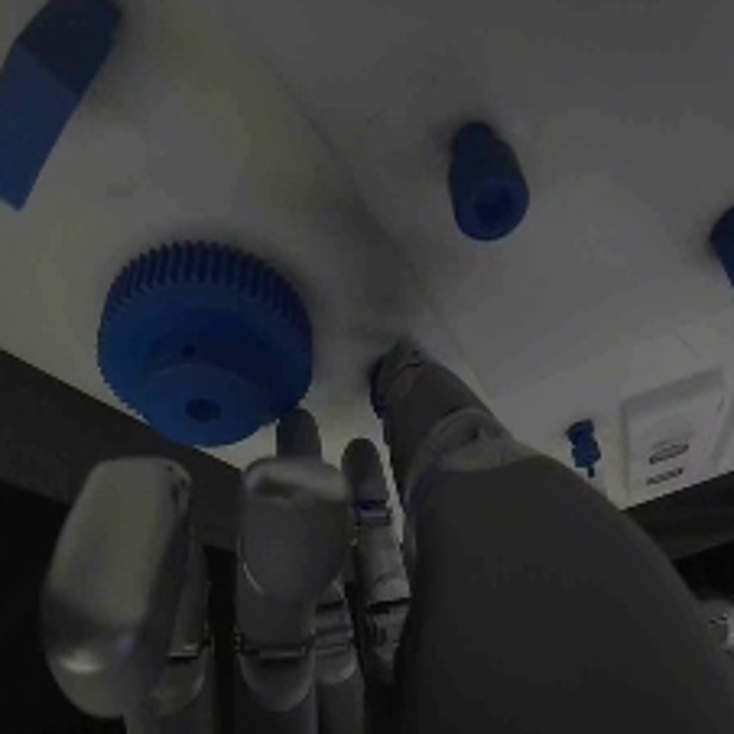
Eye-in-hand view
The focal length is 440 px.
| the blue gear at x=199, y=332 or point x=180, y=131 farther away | blue gear at x=199, y=332 |
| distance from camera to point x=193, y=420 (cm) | 12 |
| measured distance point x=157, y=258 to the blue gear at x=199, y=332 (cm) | 2 |
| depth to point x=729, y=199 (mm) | 81 |
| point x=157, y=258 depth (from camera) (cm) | 11 |
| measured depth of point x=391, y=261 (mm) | 119 |
